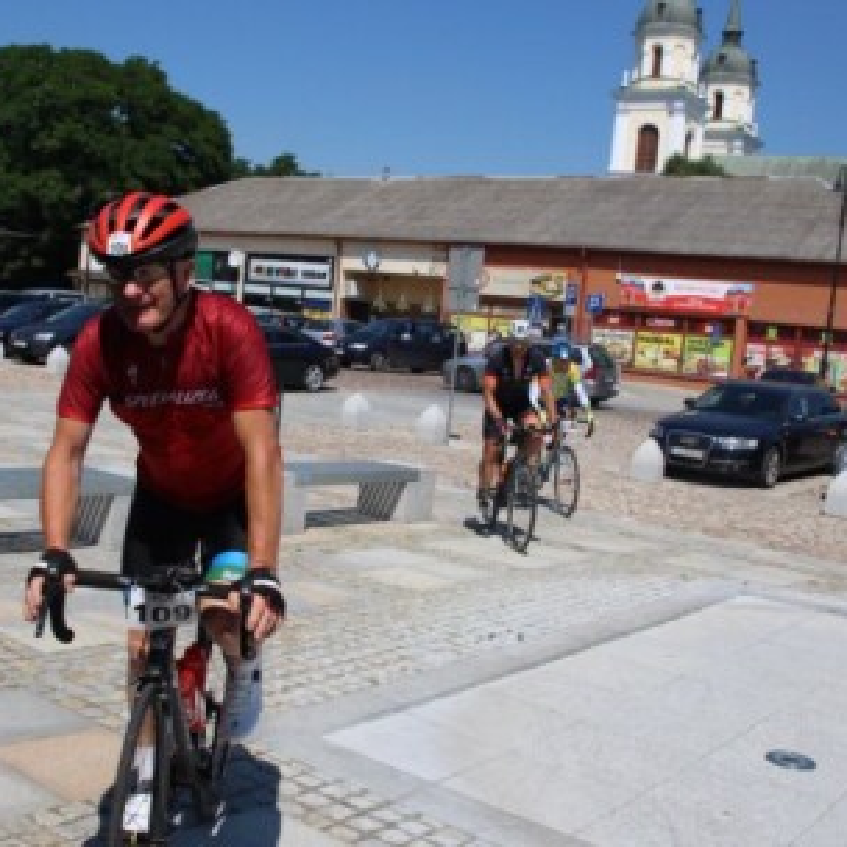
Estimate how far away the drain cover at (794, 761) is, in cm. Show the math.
Edges: (764, 756), (816, 765)
Real size ≈ 24.6 cm
Size in the image = √((816 − 764)² + (765 − 756)²) = 53 px
Focal length ≈ 1250 px
Depth = focal length × real size ÷ size in the image = 1250 × 24.6 ÷ 53 = 580.2 cm
